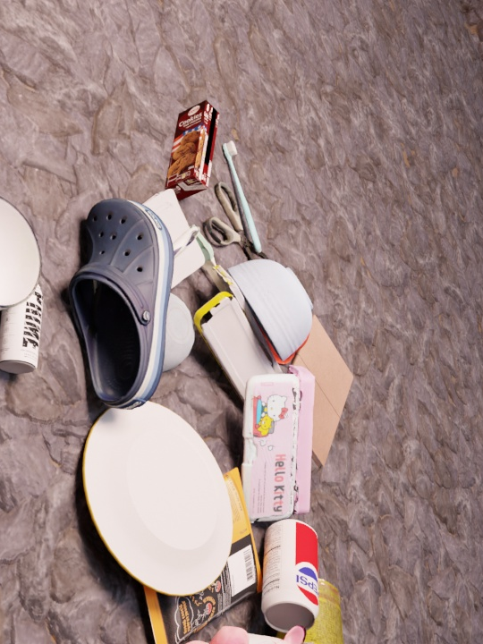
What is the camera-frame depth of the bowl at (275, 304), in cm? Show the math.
Edges: (239, 263), (290, 361)
Real span across the view ≈ 15.1 cm
Span in pixels = √((290 − 239)² + (361 − 263)²) = 110 px
Focal length ≈ 820 px
Distance = focal length × real span ÷ span in pixels = 820 × 15.1 ÷ 110 = 112.6 cm
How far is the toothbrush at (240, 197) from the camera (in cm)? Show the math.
Edges: (227, 141), (258, 254)
Real span across the view ≈ 17.9 cm
Span in pixels = √((258 − 227)² + (254 − 141)²) = 117 px
Distance = focal length × real span ÷ span in pixels = 820 × 17.9 ÷ 117 = 125.5 cm
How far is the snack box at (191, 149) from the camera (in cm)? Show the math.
Edges: (202, 101), (183, 198)
Real span across the view ≈ 14.0 cm
Span in pixels = √((202 − 183)² + (198 − 101)²) = 99 px
Distance = focal length × real span ÷ span in pixels = 820 × 14.0 ÷ 99 = 116.0 cm
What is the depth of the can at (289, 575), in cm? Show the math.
Edges: (288, 518), (288, 630)
Real span across the view ≈ 14.4 cm
Span in pixels = 630 − 518 = 112 px
Distance = focal length × real span ÷ span in pixels = 820 × 14.4 ÷ 112 = 105.4 cm
